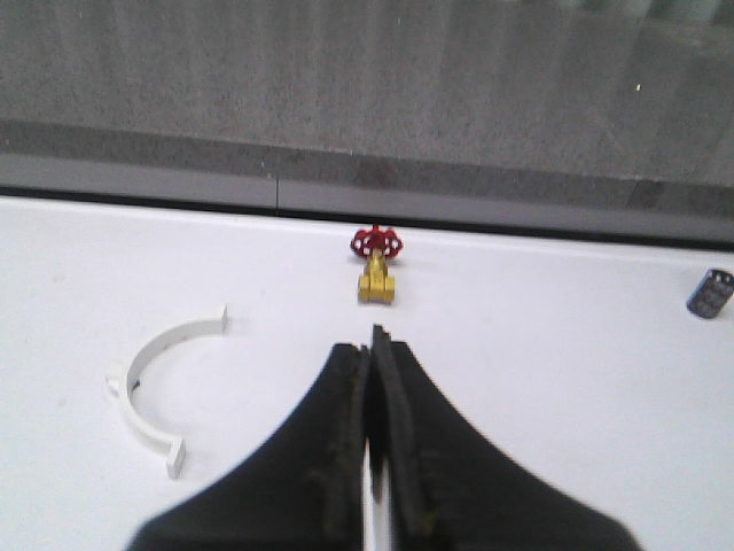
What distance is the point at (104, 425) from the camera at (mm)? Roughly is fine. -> Estimated at 411 mm.
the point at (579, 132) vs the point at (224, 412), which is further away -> That's the point at (579, 132).
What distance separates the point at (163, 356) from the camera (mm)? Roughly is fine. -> It's roughly 462 mm from the lens.
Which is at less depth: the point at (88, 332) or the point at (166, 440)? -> The point at (166, 440), by the look of it.
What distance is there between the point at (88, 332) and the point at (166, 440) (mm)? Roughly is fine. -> About 138 mm, straight-line.
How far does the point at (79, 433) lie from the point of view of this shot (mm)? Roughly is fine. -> I'd estimate 405 mm.
